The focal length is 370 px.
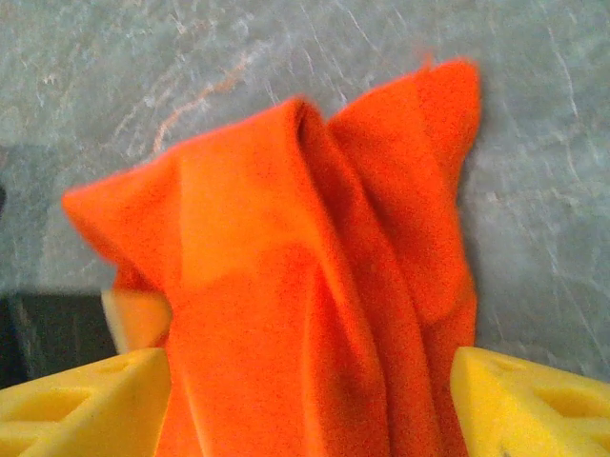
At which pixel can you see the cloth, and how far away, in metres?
(286, 286), 0.149 metres

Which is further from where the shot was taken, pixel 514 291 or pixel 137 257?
pixel 137 257

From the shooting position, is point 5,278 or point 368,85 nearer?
point 368,85

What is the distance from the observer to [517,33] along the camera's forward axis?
121 mm

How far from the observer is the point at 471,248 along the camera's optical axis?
0.128m

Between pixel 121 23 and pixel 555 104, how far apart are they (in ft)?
0.874

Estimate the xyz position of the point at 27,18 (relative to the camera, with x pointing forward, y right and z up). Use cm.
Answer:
(33.7, -25.7, 18.9)

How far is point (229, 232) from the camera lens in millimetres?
159

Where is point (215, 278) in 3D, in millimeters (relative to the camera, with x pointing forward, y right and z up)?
(166, -42, -24)

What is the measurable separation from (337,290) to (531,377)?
67 mm

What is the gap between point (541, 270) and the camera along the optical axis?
0.117 meters

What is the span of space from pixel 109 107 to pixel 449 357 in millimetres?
264

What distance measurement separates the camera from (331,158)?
142mm

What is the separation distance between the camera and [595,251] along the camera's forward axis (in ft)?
0.359

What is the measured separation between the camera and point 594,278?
0.109 metres

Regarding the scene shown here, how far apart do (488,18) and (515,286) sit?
0.091 m

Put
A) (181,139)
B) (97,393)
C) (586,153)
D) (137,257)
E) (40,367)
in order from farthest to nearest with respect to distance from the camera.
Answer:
(181,139)
(137,257)
(40,367)
(586,153)
(97,393)

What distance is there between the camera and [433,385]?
0.413 feet
